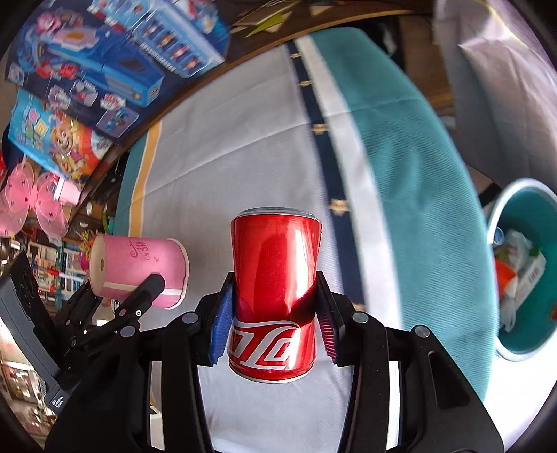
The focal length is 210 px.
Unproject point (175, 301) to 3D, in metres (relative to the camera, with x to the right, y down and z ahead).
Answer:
(-0.099, 0.076, 0.187)

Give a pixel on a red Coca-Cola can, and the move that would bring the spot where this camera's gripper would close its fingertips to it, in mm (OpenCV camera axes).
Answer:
[274,289], offset (-1, -6, -30)

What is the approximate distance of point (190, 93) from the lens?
352 millimetres

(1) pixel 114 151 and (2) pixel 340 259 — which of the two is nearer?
(2) pixel 340 259

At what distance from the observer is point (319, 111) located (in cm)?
21.4

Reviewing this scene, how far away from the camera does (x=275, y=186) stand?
0.216 metres

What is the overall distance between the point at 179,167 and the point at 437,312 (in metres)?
0.373

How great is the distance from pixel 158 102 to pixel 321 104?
1.269 ft

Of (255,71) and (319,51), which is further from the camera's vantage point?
(255,71)

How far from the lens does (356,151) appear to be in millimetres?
186

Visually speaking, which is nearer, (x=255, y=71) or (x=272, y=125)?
(x=272, y=125)

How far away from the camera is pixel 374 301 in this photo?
0.148m

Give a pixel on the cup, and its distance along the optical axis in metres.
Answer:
(139,267), 0.151 metres

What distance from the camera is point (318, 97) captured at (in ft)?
0.720

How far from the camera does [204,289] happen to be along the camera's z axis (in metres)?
0.225

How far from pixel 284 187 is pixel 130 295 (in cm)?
17.4

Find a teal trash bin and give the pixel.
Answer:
[522, 268]

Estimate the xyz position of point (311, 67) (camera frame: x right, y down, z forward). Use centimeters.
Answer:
(5.1, -22.4, 24.3)

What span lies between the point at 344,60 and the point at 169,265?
329 mm

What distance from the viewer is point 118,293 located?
0.441ft
